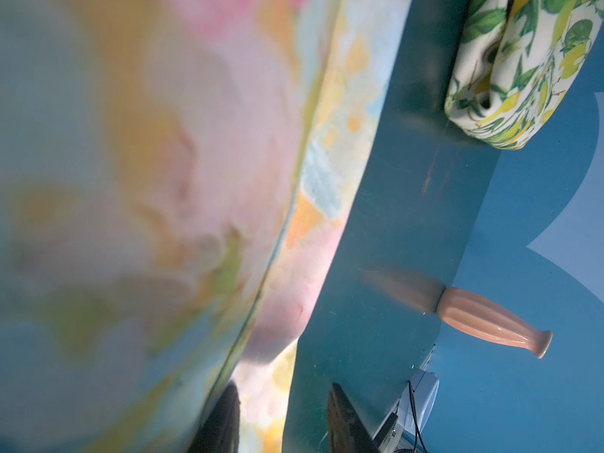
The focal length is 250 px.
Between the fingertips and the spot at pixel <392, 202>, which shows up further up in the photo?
The spot at pixel <392, 202> is further up in the photo.
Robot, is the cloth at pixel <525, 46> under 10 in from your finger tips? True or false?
True
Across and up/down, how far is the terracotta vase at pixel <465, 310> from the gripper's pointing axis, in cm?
Move the gripper 27.7 cm to the right and 16.4 cm down.
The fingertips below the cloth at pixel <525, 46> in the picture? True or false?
True.
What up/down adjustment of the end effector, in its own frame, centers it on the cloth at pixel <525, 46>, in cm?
The gripper's vertical error to the cloth at pixel <525, 46>, expressed in its own frame, is 11.4 cm up.
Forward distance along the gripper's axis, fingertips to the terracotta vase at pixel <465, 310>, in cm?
That'd be 23.4 cm.
